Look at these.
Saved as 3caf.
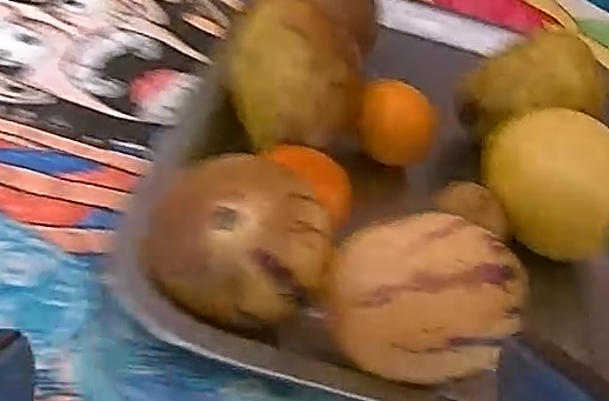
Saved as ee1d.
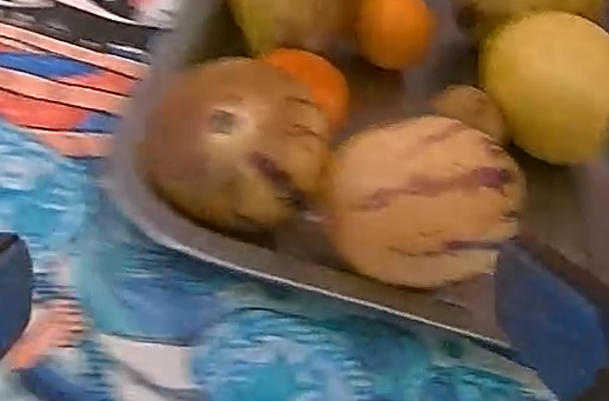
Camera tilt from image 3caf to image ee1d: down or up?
down
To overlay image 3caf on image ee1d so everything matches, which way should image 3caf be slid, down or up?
up
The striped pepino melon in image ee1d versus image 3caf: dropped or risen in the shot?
risen
